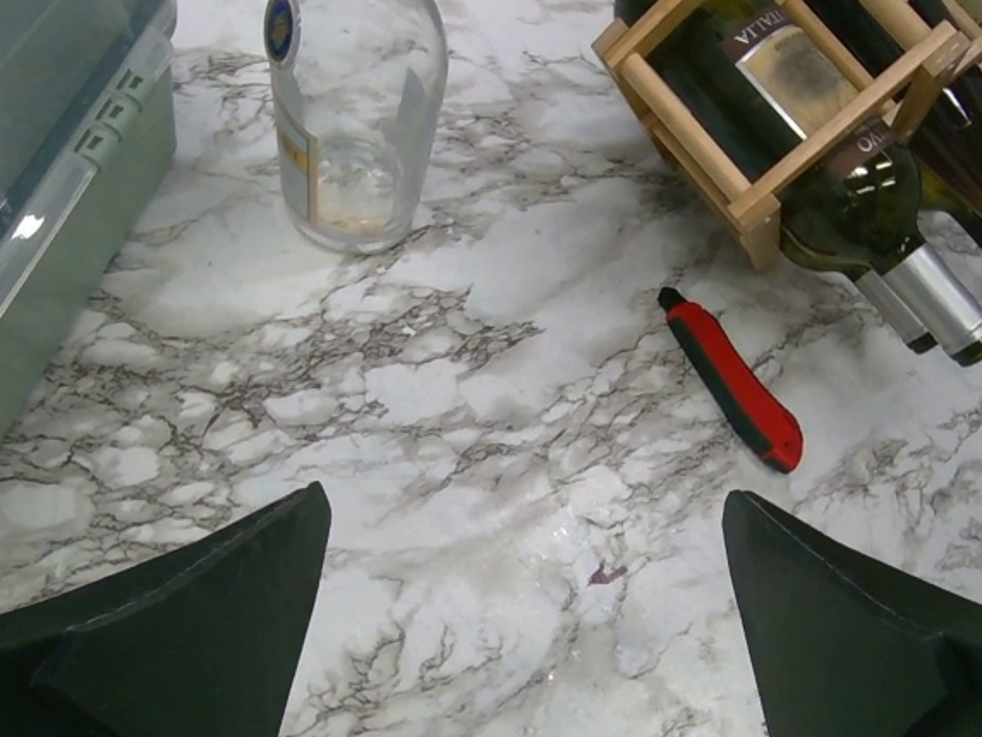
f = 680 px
The distance from the fingertips to the translucent plastic box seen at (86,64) is 308 millimeters.
The distance separating the red utility knife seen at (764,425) from the fingertips is 357 millimeters.
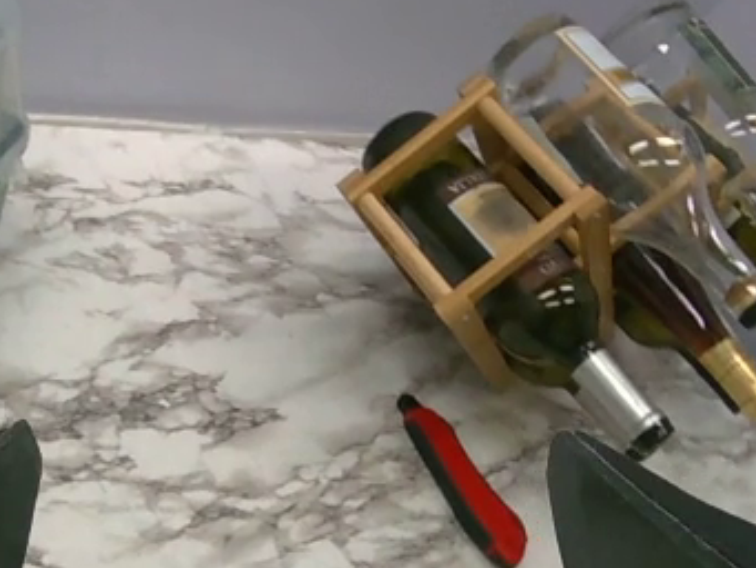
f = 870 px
The distance from the fingertips to the wine rack seen at (581,218) is 434 millimeters.
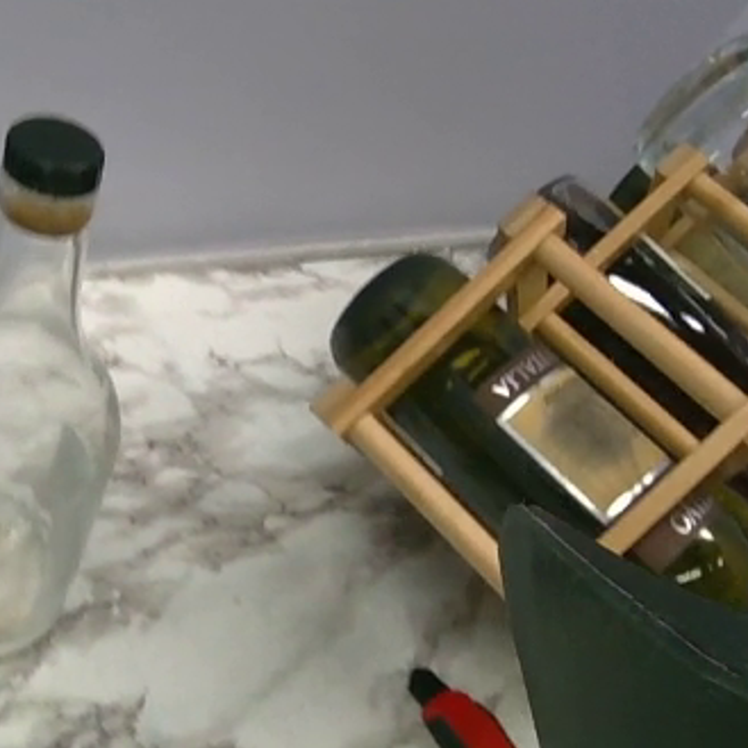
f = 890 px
The distance from the fingertips to the black cap seen at (53,158) is 148 millimeters.
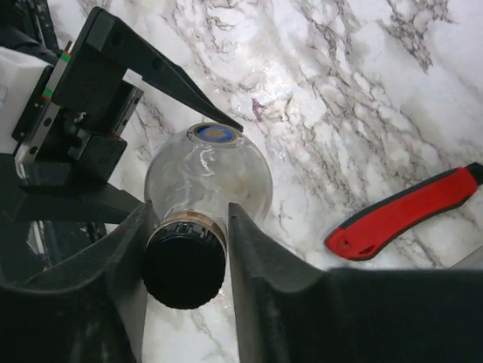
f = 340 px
The distance from the fingertips to the red utility knife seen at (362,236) is 225 millimeters.
